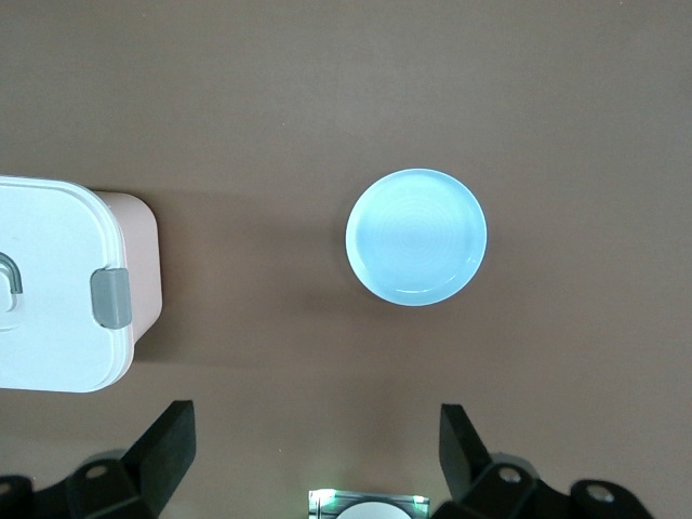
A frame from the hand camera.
Give me the depth of the point at (331, 104). [metres]
=> 0.532 m
From the camera, how far is the point at (390, 306) (metres)?
=> 0.595 m
Estimate the camera's range to the point at (508, 26). [metres]
=> 0.503 m
